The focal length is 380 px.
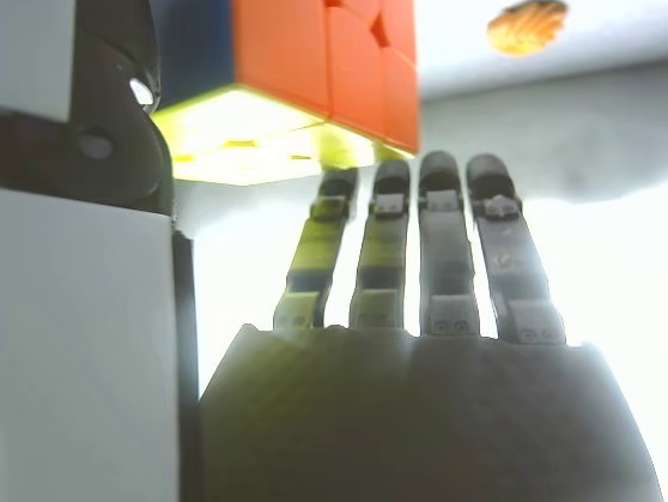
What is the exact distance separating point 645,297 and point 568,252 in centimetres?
7.7

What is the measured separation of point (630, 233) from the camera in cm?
33.5

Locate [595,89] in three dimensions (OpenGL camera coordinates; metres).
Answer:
(0.238, 0.147, -0.332)

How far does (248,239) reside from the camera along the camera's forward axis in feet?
1.651

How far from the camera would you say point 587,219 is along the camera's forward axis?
1.152ft

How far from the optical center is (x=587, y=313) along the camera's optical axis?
359 mm

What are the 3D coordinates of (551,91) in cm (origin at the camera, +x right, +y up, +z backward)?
(20.6, 15.1, -35.0)

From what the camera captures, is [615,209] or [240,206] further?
[240,206]

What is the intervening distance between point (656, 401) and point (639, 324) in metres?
0.075

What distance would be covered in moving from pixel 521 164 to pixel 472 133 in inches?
2.34

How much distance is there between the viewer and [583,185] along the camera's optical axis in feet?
1.146

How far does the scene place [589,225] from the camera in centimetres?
35.1

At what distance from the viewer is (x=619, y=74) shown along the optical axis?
32.0 centimetres

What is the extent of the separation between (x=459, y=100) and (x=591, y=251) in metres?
0.201

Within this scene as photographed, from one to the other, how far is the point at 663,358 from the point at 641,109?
0.741ft

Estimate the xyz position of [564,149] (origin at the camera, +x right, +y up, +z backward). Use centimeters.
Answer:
(22.0, 9.7, -35.3)

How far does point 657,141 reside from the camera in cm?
31.3

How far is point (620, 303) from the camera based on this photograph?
344 millimetres

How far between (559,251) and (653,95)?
15.4cm
